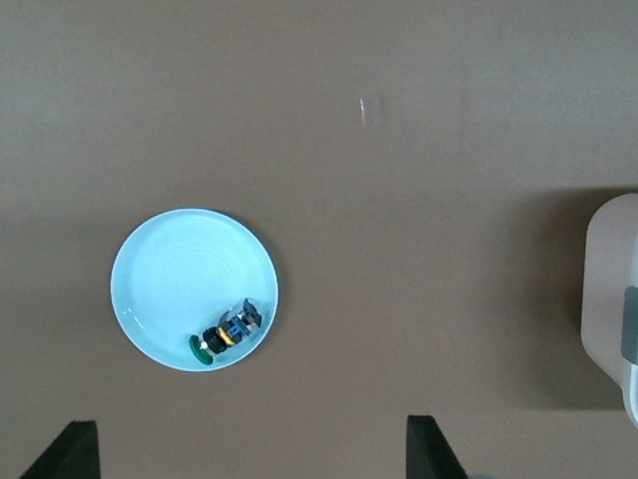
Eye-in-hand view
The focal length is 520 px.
Query: Checking: how far is the plate at pixel (177, 279) from my camera right now?
1. 125.1 centimeters
2. 58.1 centimeters
3. 183.6 centimeters
4. 85.2 centimeters
Result: 2
Query: The point at (132, 279) to the plate at pixel (177, 279), how far?
1. 3.1 centimeters
2. 1.9 centimeters
3. 1.1 centimeters
4. 5.0 centimeters
Result: 4
Query: what is distance of the component at pixel (228, 336) to the camera
1. 122.0 centimeters
2. 55.6 centimeters
3. 267.8 centimeters
4. 588.0 centimeters
Result: 2
Query: Could you work out the distance between the point at (297, 235) and the component at pixel (228, 336)?
1. 112.5 centimeters
2. 27.0 centimeters
3. 55.1 centimeters
4. 13.2 centimeters
Result: 4
Query: Camera distance of the point at (445, 396)?
1. 14.0 centimeters
2. 29.3 centimeters
3. 61.3 centimeters
Result: 3
